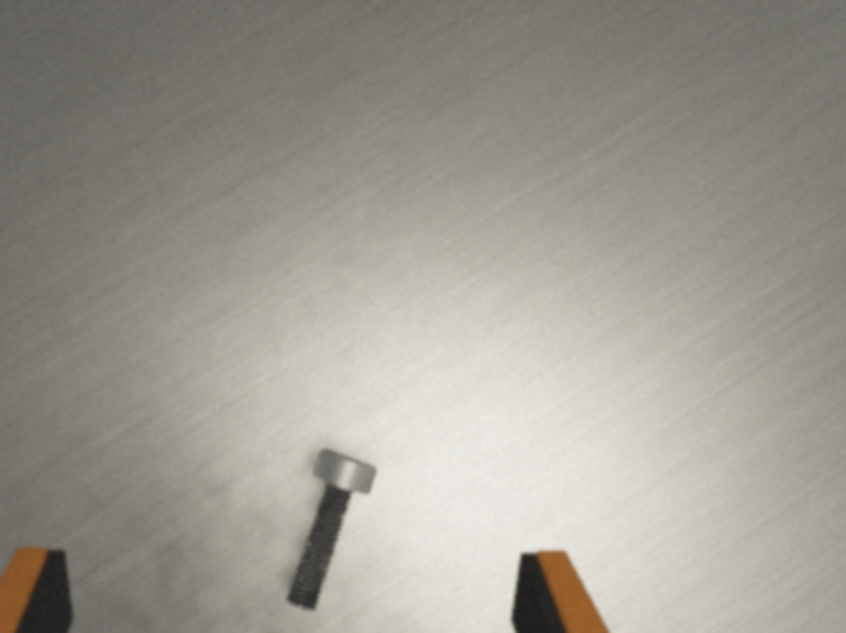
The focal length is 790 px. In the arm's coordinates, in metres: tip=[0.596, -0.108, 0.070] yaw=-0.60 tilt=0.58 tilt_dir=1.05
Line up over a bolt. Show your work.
Bolt: pixel (327, 522)
Where the gripper would land: (312, 516)
Offset right in the picture ≈ 0.004 m
Offset up in the picture ≈ -0.001 m
Picture right, in the arm's axes = (cos(yaw), sin(yaw)) = (cos(-0.60), sin(-0.60)) = (0.825, -0.565)
Picture up, in the arm's axes = (-sin(yaw), cos(yaw)) = (0.565, 0.825)
Move = offset right × picture right + offset up × picture up = 0.004 × (0.825, -0.565) + (-0.001) × (0.565, 0.825) = (0.003, -0.003) m
Target = tip + move = (0.596, -0.108) + (0.003, -0.003) = (0.599, -0.111) m
Distance to move = √(0.003² + (-0.003)²) = 0.004 m
Already lined up (within 0.02 m)? 0.004 < 0.02, so yes
